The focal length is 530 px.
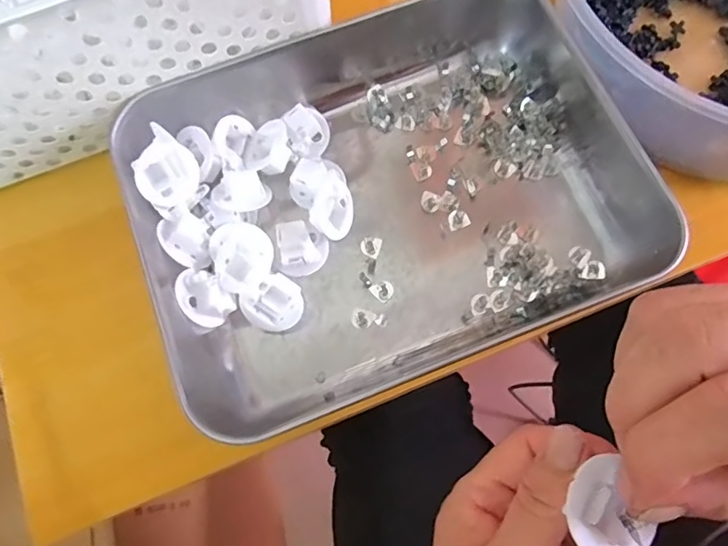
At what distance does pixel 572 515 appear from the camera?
0.155 meters

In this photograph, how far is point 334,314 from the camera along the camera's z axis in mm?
293

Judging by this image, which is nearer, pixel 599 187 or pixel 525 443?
pixel 525 443

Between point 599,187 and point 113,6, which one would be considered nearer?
point 113,6

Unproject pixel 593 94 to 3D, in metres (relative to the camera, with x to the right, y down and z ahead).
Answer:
(0.124, -0.096, 0.281)

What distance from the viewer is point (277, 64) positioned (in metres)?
0.327

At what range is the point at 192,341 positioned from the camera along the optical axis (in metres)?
0.265

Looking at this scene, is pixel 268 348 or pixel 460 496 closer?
pixel 460 496

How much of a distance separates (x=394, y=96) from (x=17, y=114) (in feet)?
0.662

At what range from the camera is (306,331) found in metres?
0.292

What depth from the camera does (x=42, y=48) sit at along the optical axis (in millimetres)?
254

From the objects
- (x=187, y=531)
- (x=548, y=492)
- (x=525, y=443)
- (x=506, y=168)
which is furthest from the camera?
(x=187, y=531)

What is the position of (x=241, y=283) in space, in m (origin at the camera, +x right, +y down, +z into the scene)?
(-0.063, 0.006, 0.279)

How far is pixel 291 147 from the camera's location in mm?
320

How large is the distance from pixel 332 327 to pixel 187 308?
75 mm

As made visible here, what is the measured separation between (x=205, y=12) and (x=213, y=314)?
149 millimetres

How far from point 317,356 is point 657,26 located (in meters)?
0.298

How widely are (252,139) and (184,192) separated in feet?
0.176

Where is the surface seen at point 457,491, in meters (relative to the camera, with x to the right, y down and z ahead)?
(0.036, 0.084, 0.194)

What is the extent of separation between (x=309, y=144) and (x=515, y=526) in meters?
0.239

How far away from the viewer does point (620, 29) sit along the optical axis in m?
0.330

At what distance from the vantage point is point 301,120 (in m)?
0.317

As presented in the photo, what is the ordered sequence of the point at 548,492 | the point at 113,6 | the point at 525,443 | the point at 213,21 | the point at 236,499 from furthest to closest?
the point at 236,499, the point at 213,21, the point at 113,6, the point at 525,443, the point at 548,492
